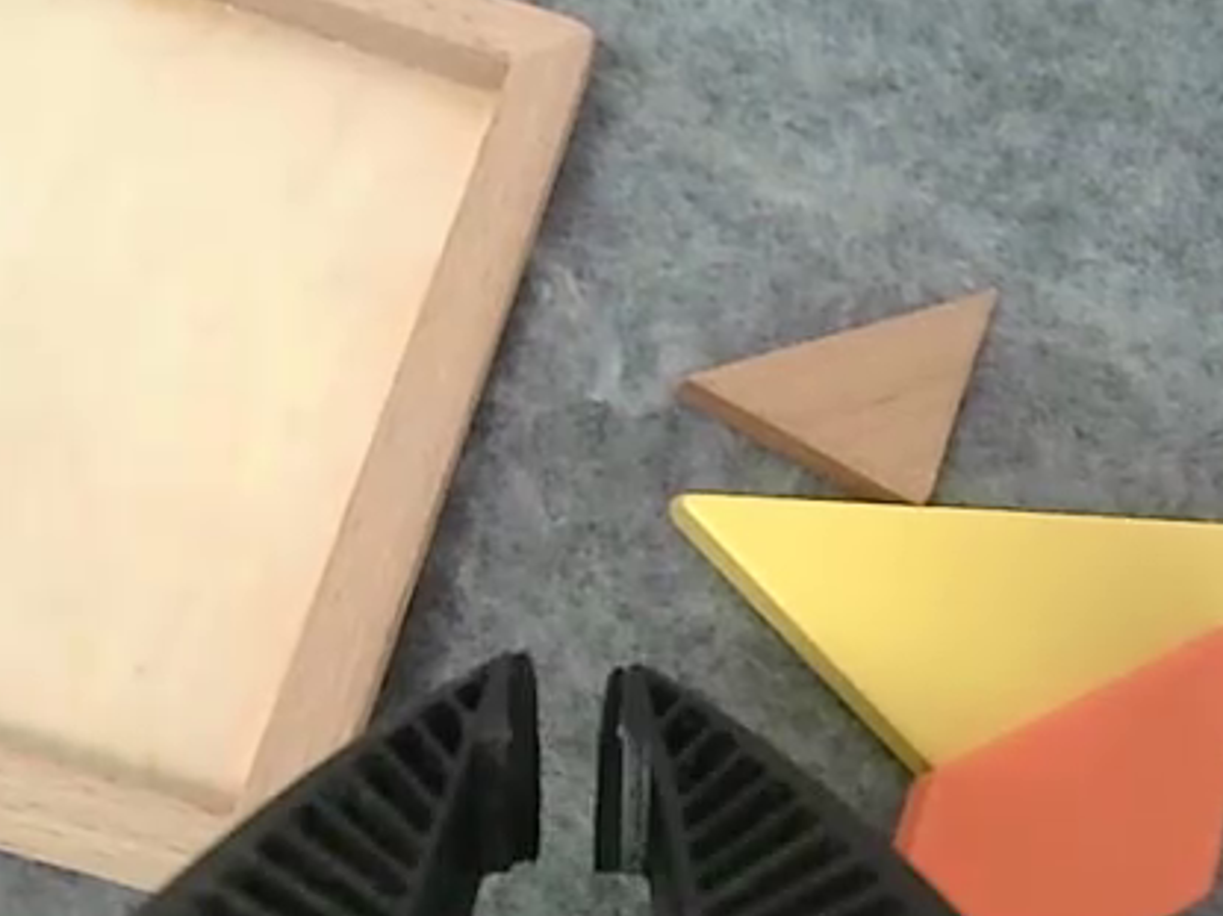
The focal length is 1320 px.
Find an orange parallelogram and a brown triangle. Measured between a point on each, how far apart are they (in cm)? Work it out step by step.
Orange parallelogram: pixel (1094, 799), depth ≈ 15.3 cm
Brown triangle: pixel (859, 393), depth ≈ 17.1 cm
Gap across the image ≈ 5.4 cm
Depth gap = 17.1 − 15.3 = 1.8 cm
Distance = √(gap across the image² + depth gap²) = √(5.4² + 1.8²) = 5.7 cm
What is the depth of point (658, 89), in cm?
19.2
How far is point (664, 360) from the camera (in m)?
0.177
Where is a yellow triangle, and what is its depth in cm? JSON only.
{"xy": [991, 593], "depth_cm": 16.6}
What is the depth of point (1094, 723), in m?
0.156
